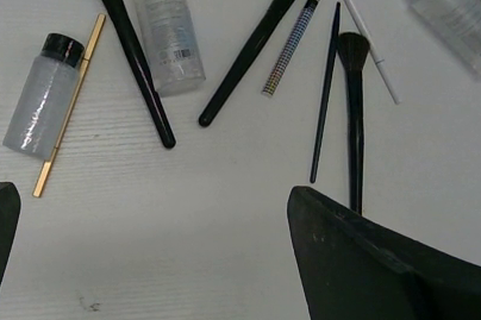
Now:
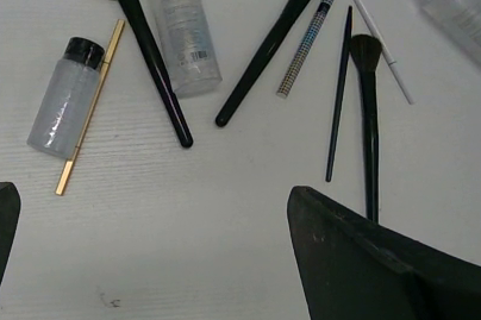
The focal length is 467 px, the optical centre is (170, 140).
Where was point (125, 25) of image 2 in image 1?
[106, 20]
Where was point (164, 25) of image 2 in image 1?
[147, 21]
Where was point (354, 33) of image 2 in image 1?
[341, 31]
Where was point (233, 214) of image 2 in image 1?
[216, 216]
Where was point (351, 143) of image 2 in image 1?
[336, 143]
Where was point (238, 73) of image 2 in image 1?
[223, 70]
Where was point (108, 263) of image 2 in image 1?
[88, 266]
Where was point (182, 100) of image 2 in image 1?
[165, 99]
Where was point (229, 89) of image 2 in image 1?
[213, 88]
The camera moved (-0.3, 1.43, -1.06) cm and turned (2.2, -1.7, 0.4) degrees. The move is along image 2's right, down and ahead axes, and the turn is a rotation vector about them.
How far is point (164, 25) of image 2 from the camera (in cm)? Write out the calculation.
Match in image 1: (147, 21)
Lens distortion: small
Without the rotation = (147, 21) rotated by (-2.2, 1.7, -0.4) degrees = (160, 40)
Disparity in y = 40 - 25 = 15 px
Pixels from centre = 40 - 140 = -100 px
Depth = (focal length * move down - pixels from centre * move ahead) / disparity = (467 * 1.43 - (-100) * (-1.06)) / 15 = (667.81 - 106) / 15 = 561.81 / 15 = 37.5 cm
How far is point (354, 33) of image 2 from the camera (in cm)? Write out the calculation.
Match in image 1: (341, 31)
Lens distortion: small
Without the rotation = (341, 31) rotated by (-2.2, 1.7, -0.4) degrees = (355, 47)
Disparity in y = 47 - 33 = 14 px
Pixels from centre = 47 - 140 = -93 px
Depth = (focal length * move down - pixels from centre * move ahead) / disparity = (467 * 1.43 - (-93) * (-1.06)) / 14 = (667.81 - 98.58) / 14 = 569.23 / 14 = 40.7 cm
